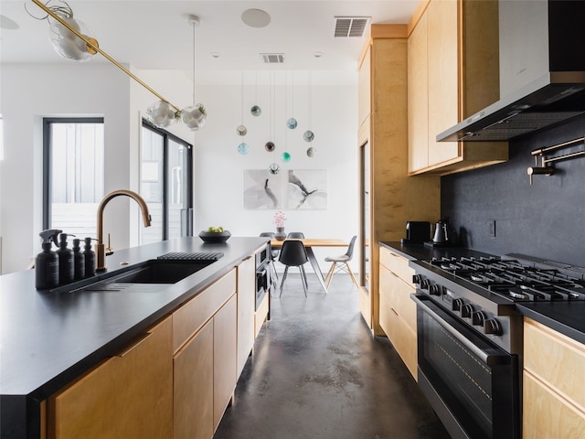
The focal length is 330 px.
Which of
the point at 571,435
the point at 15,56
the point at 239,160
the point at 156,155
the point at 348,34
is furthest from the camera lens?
the point at 239,160

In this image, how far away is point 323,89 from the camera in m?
6.28

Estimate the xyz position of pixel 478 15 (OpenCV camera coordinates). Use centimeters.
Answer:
(109, -119, 194)

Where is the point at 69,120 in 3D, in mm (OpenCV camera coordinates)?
(-2768, -1233, 4133)

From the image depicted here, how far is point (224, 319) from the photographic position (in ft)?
5.67

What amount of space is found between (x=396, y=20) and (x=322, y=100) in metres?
3.46

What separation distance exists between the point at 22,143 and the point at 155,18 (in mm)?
2435

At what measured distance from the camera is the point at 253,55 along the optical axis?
3.63 meters

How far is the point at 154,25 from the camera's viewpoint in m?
3.07

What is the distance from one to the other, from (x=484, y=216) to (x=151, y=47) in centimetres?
355

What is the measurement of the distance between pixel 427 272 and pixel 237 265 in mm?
1085

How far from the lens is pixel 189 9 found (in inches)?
110

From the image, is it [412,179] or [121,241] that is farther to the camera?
[121,241]

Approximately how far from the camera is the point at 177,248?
2453mm

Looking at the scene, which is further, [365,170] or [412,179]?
[365,170]

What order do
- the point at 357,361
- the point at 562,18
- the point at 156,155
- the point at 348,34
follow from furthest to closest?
the point at 156,155, the point at 348,34, the point at 357,361, the point at 562,18

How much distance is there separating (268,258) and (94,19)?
2.74 meters

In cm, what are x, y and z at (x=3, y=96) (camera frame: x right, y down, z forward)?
(-347, -147, 399)

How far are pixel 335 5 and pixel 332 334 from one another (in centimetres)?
286

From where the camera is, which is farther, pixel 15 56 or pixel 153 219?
pixel 153 219

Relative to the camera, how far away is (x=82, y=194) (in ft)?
13.8

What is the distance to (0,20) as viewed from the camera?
3045mm

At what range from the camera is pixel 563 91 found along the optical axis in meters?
1.19
